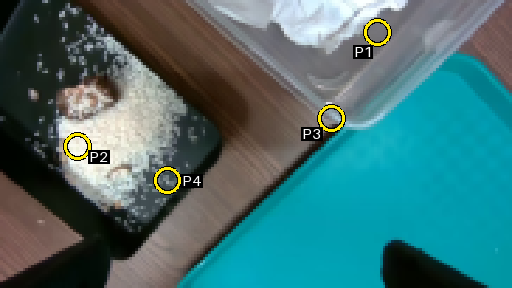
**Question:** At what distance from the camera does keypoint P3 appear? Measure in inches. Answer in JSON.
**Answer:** {"result_in": 7.8}

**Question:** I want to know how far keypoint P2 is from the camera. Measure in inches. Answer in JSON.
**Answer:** {"result_in": 12.3}

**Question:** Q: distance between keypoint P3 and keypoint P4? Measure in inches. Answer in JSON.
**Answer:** {"result_in": 7.9}

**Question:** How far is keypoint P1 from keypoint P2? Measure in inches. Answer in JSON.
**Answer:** {"result_in": 13.3}

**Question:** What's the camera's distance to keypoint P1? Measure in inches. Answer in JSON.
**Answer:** {"result_in": 10.9}

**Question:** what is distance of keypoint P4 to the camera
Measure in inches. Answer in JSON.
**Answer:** {"result_in": 12.5}

